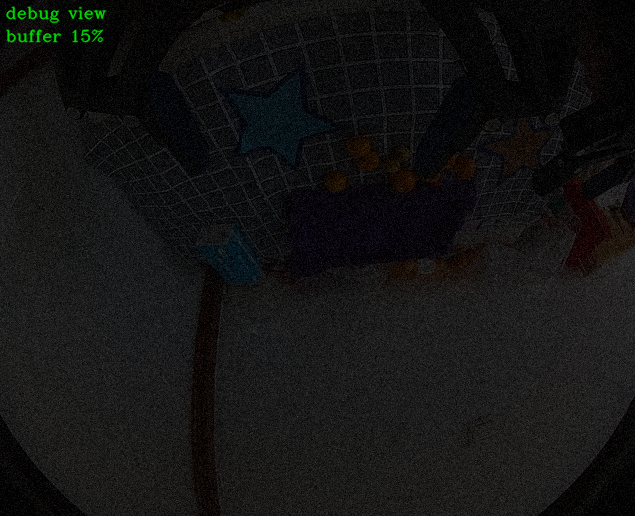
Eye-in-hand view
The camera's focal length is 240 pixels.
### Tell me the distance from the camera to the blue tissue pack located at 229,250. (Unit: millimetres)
465 mm

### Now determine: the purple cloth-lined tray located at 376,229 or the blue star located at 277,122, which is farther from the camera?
the purple cloth-lined tray

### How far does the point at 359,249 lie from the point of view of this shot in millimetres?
567 mm

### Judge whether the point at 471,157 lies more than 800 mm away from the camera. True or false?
false

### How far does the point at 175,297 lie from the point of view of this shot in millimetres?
596 mm

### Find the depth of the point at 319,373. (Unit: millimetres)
609 mm

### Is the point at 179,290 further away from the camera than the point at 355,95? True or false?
true

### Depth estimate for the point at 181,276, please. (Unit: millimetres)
638 mm

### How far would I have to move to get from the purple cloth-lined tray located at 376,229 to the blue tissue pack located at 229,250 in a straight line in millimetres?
306 mm

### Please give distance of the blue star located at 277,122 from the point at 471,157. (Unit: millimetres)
326 mm

